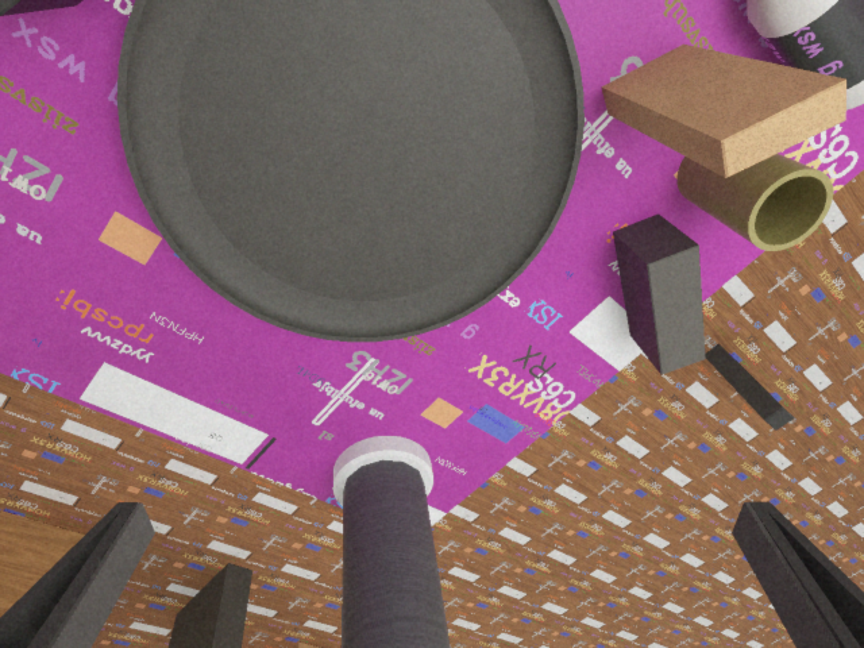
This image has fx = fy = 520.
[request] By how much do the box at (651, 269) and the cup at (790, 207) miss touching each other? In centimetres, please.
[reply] Around 1.9 cm.
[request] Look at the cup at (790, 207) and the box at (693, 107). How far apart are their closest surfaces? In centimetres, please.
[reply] Around 4.6 cm.
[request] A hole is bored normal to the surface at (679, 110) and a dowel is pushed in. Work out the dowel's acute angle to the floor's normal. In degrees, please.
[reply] Around 90 degrees.
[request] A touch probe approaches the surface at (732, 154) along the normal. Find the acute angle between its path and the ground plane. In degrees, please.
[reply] Around 88 degrees.
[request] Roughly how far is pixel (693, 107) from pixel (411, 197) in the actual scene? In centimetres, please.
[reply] Around 16.5 cm.
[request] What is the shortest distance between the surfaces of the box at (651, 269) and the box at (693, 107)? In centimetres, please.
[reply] Around 8.2 cm.
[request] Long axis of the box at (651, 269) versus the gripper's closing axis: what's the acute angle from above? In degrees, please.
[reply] Around 71 degrees.
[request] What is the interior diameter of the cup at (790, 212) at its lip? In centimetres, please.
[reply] Around 4.1 cm.
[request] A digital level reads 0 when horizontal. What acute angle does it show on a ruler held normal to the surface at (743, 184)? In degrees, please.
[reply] Around 0 degrees.
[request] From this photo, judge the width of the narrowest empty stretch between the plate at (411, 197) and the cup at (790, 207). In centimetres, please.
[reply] Around 8.1 cm.
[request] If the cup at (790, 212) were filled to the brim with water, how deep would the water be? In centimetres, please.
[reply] Around 7.4 cm.
